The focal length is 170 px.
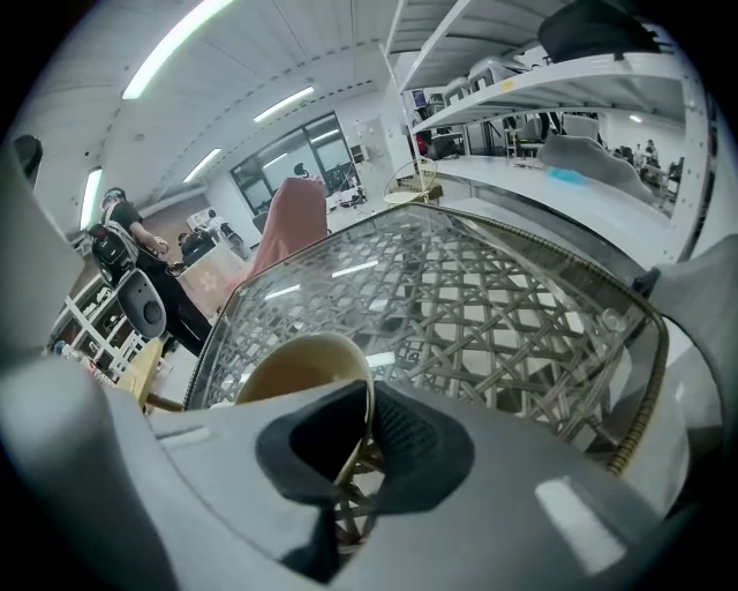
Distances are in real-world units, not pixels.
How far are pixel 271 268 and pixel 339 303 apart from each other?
34.2 centimetres

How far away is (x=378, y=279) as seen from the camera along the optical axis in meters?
0.266

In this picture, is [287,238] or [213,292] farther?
[213,292]

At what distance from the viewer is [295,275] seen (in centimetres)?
37.9

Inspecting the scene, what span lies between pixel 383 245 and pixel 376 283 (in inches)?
4.77

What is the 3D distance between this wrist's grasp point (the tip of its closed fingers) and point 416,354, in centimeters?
7.3

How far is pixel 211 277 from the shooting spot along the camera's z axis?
4.104ft

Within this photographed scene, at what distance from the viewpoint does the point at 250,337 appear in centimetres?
26.4

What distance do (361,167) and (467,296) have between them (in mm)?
4713

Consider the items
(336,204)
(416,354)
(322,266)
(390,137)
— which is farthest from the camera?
(336,204)

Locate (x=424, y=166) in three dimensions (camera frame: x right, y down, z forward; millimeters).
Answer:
(534, -1285, 1478)

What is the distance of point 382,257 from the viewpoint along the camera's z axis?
0.311m

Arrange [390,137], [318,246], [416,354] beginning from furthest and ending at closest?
[390,137] → [318,246] → [416,354]

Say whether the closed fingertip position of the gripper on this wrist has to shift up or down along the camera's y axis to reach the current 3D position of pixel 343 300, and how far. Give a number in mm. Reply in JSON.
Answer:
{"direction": "up", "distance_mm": 43}

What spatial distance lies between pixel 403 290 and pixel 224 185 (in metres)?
6.319

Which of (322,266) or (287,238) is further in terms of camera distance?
(287,238)

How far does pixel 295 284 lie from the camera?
347 millimetres

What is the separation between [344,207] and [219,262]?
3.707 metres

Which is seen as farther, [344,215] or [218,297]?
[344,215]

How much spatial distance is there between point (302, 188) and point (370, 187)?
4087 mm

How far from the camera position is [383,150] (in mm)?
3447

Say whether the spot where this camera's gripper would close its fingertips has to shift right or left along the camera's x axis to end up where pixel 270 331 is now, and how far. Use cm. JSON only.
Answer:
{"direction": "left", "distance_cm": 16.1}

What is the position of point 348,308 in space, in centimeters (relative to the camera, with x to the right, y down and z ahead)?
(-3.2, 2.0, 23.9)

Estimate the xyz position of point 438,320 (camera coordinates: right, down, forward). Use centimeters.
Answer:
(7.2, 2.8, 17.9)

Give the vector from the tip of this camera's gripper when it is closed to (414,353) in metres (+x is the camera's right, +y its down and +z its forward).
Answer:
(0.048, 0.005, 0.054)

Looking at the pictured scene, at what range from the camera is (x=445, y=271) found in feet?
0.760

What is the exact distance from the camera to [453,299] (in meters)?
0.193
